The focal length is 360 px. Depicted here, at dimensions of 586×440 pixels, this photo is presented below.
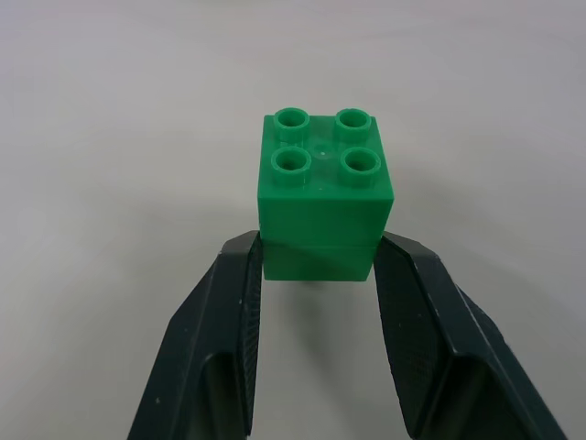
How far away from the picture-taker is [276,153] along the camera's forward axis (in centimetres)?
8.8

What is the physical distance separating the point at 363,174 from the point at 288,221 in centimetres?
2.2

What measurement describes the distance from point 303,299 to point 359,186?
3.8cm

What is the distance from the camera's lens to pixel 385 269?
0.292ft

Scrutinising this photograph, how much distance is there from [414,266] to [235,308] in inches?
1.44

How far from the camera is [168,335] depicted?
63mm

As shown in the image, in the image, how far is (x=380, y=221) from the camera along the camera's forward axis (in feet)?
0.286

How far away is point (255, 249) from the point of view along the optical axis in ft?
0.288

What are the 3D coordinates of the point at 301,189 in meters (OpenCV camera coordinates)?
(0.002, -0.008, 0.086)

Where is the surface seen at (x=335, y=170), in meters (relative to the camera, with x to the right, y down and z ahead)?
(0.010, -0.012, 0.089)

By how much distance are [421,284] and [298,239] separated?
1.41 inches

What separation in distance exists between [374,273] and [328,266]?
14 millimetres

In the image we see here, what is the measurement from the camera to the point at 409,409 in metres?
0.070

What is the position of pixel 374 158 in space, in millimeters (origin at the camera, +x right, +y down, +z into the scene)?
(19, -15, 86)

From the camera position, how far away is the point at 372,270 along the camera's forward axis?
106mm

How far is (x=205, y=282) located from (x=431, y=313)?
4.3 centimetres

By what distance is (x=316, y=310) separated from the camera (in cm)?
10.1

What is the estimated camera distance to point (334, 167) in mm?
90
